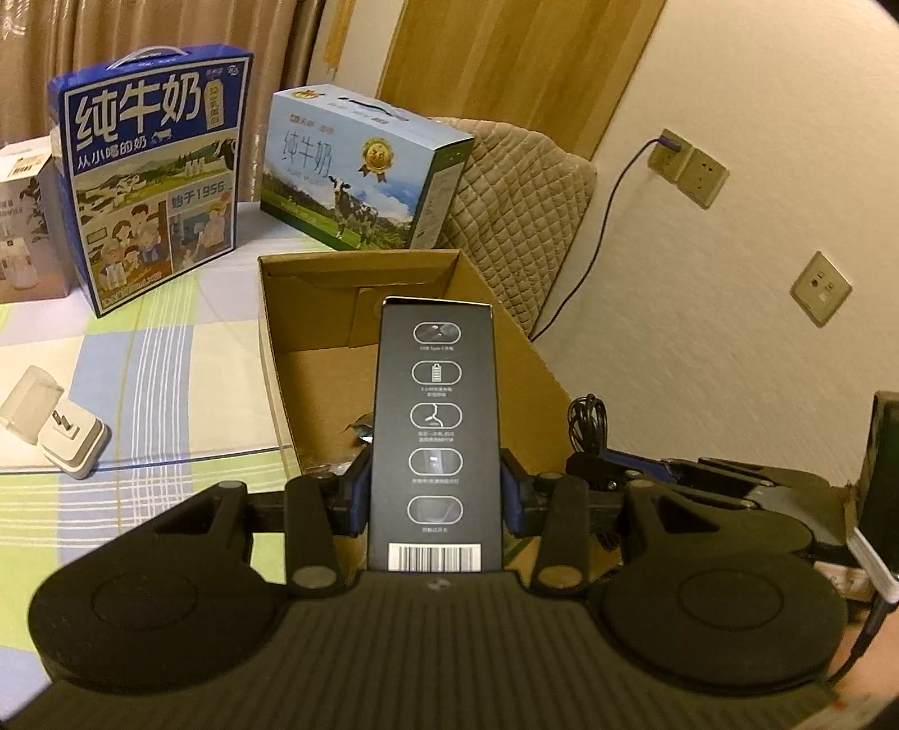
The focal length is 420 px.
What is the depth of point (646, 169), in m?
0.709
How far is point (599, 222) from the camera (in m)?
0.846
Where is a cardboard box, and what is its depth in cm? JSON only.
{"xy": [528, 359], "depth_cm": 36.7}
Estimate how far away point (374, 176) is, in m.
0.495
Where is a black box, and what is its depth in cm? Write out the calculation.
Location: (435, 426)
Opposite edges: (374, 434), (498, 434)
Size in pixels = 498 − 374 = 124 px
Physical size ≈ 4.0 cm
Distance from the camera = focal length × physical size / size in pixels = 420 × 4.0 / 124 = 13.5 cm
